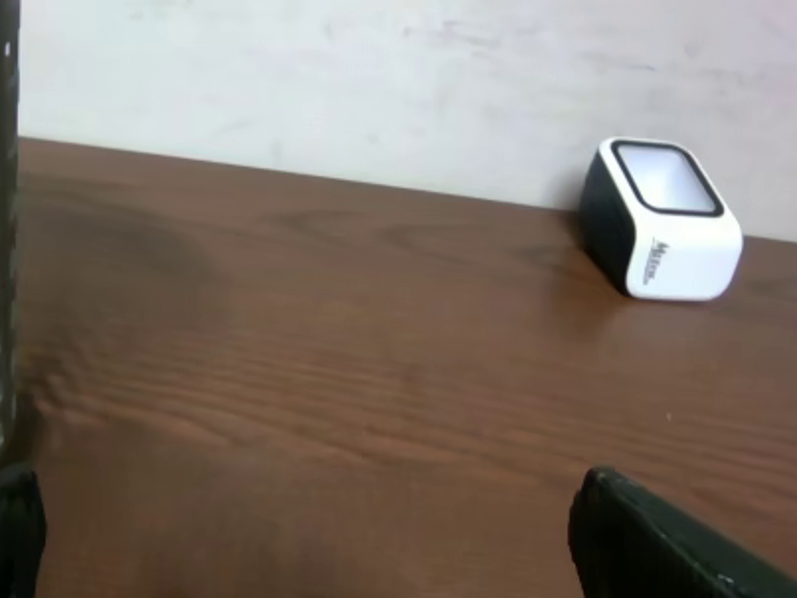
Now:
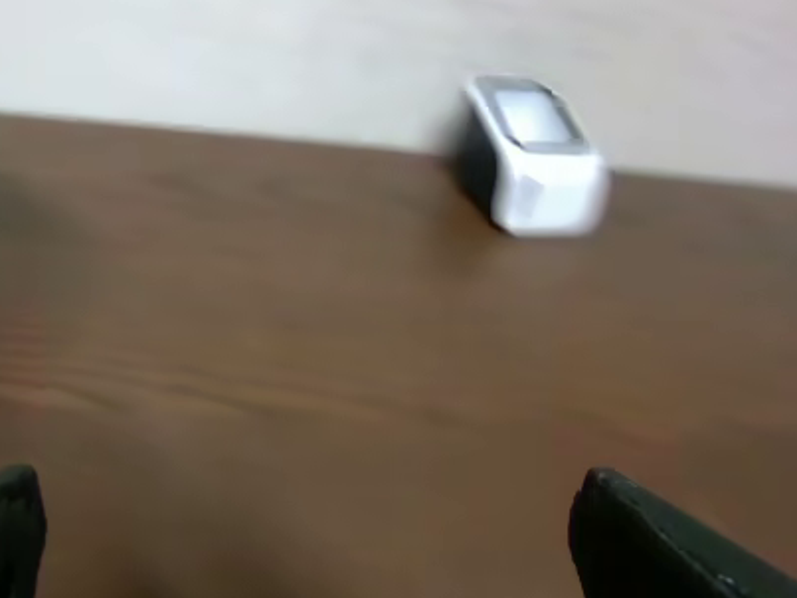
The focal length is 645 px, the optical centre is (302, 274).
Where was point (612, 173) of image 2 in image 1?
[746, 239]
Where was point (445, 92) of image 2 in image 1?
[576, 150]
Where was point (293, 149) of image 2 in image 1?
[415, 200]
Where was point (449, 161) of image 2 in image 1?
[573, 217]
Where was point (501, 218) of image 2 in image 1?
[624, 279]
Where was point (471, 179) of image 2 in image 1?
[594, 237]
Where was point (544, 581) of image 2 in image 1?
out of view
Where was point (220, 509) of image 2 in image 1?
[336, 557]
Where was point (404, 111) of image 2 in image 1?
[530, 167]
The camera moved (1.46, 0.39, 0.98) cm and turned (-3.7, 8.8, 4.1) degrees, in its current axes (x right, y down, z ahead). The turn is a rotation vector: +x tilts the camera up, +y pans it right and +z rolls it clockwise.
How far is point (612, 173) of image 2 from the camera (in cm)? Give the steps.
Same point in image 1: (746, 239)
Lens distortion: small
Without the rotation = (746, 239) rotated by (3.7, -8.8, -4.1) degrees = (611, 176)
Parallax in y = 176 - 173 = 3 px, too small to triangulate
Estimated depth ≈ 65.3 cm
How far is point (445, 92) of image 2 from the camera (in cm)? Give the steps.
Same point in image 1: (576, 150)
Lens distortion: small
Without the rotation = (576, 150) rotated by (3.7, -8.8, -4.1) degrees = (458, 98)
Parallax in x = 458 - 445 = 13 px
Pixels from centre = 458 - 302 = 156 px
Depth = (focal length · move right - pixels from centre · move ahead) / parallax = (645 · 1.46 - 156 · 0.98) / 13 = (941.7 - 152.88) / 13 = 788.82 / 13 = 60.7 cm
